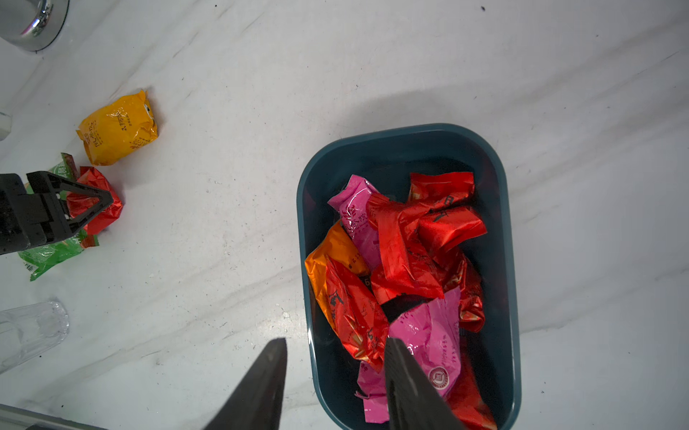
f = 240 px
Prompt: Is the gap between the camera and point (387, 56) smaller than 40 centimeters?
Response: Yep.

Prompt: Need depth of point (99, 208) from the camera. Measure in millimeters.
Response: 287 millimeters.

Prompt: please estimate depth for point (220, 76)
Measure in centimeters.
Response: 29.6 centimeters.

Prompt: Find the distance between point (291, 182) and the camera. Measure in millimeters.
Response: 279 millimeters.

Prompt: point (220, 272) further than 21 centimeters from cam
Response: Yep.

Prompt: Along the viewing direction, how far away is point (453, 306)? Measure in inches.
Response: 7.5 inches.

